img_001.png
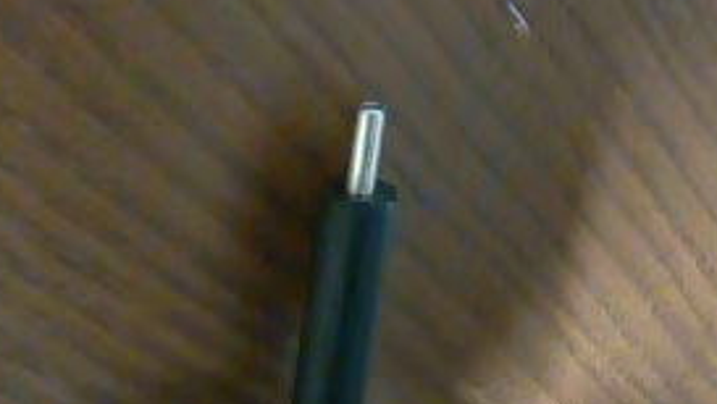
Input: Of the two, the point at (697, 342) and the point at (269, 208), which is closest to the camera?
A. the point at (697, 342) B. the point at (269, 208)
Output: B
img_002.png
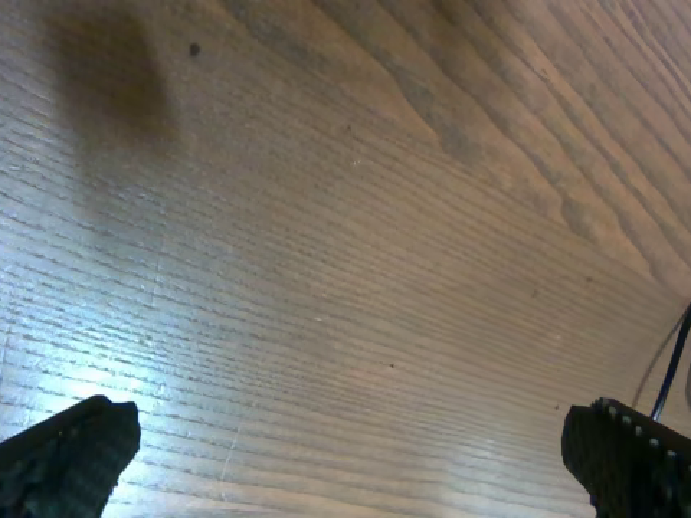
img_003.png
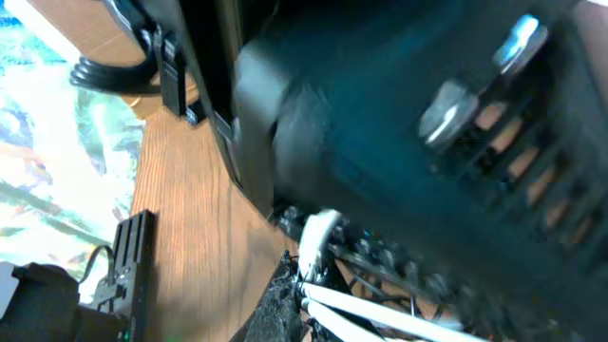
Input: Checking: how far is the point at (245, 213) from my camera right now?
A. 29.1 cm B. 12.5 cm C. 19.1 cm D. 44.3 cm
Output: D
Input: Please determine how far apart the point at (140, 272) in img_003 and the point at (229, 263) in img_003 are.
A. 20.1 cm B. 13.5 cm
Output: B
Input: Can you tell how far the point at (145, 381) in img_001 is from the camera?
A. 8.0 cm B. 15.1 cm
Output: A
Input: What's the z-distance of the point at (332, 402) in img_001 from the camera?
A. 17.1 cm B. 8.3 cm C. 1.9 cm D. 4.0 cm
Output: B
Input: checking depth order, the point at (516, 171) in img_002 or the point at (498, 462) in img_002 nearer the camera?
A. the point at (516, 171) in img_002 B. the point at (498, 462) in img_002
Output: A
